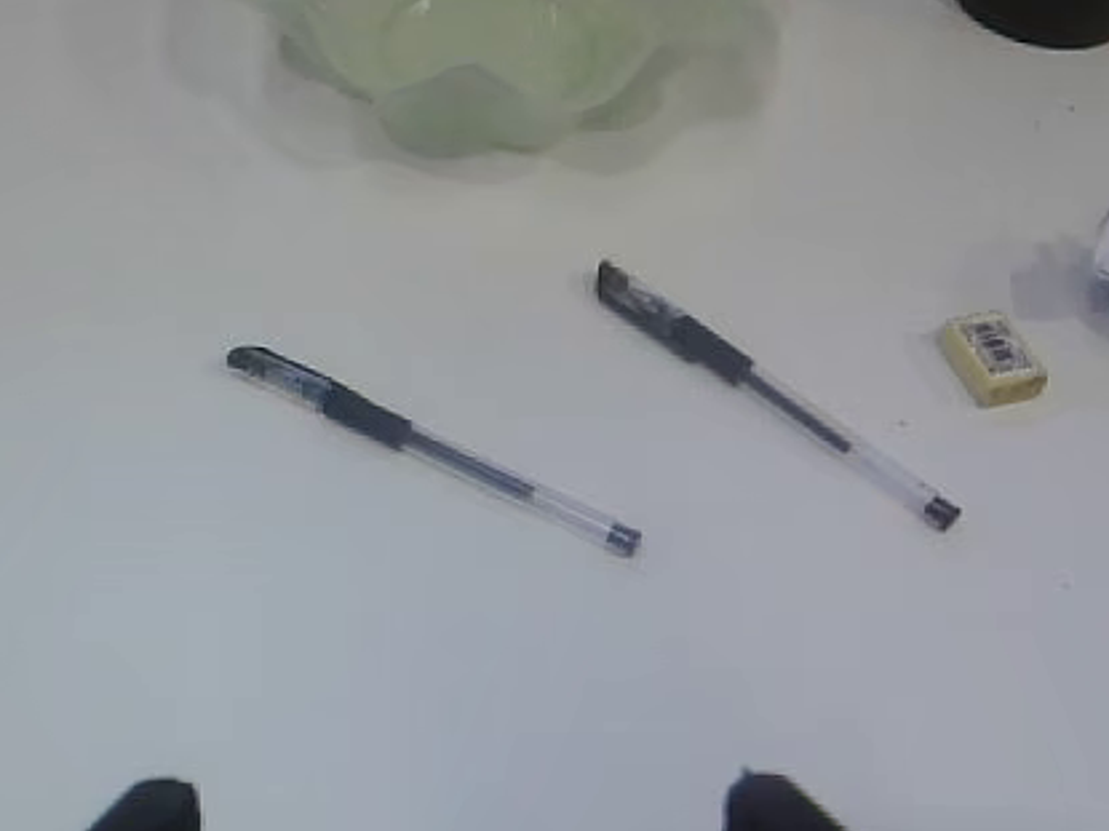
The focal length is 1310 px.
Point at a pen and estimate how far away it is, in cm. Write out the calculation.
Pixel: (621, 289)
Edges: (596, 276), (955, 517)
Size in the image = sqrt((955 - 596)**2 + (517 - 276)**2) = 432 px
Physical size ~ 14.6 cm
Distance from the camera = focal length * physical size / size in the image = 1310 * 14.6 / 432 = 44.3 cm
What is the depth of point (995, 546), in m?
0.409
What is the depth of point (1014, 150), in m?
0.523
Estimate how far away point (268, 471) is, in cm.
41.9
